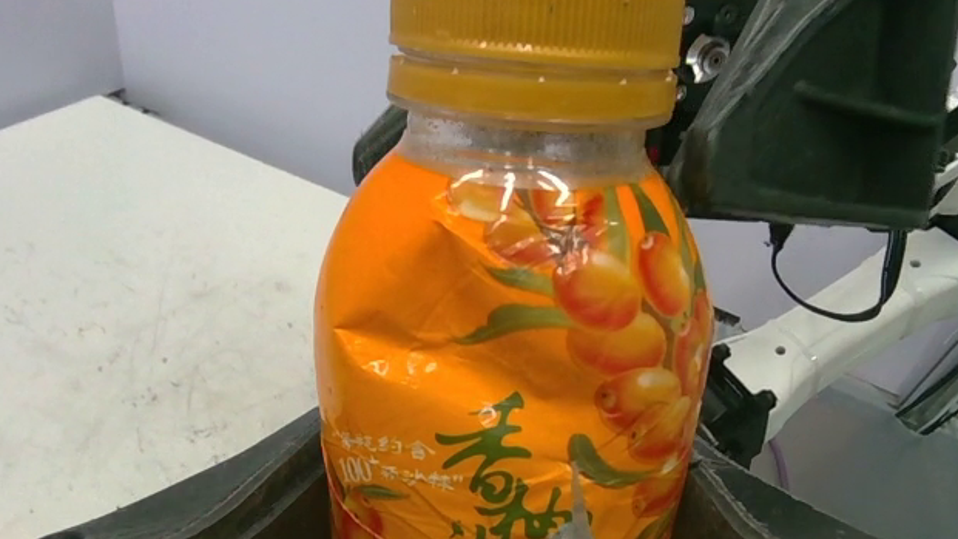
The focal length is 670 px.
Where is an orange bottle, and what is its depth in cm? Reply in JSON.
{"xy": [514, 311], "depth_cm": 8.2}
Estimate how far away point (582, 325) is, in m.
0.083
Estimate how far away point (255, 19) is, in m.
0.744
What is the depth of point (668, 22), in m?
0.082
